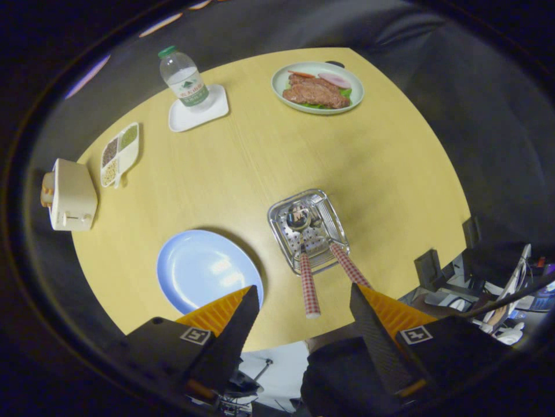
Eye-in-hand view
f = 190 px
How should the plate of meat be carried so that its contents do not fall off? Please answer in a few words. Keep it level and steady.
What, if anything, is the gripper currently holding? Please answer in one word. Nothing
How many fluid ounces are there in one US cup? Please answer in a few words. Eight fluid ounces
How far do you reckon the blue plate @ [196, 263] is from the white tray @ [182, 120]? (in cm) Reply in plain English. Straight-line distance, the blue plate @ [196, 263] to the white tray @ [182, 120]: 34.2 centimetres.
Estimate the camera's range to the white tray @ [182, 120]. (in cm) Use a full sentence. The white tray @ [182, 120] lies at roughly 34.4 centimetres from the camera.
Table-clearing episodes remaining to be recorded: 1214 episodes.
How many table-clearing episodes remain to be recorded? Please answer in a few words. 1214 episodes
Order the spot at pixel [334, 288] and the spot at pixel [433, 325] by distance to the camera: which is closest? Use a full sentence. Comparing the spot at pixel [334, 288] and the spot at pixel [433, 325], the smaller distance from the camera belongs to the spot at pixel [433, 325].
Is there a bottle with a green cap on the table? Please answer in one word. Yes
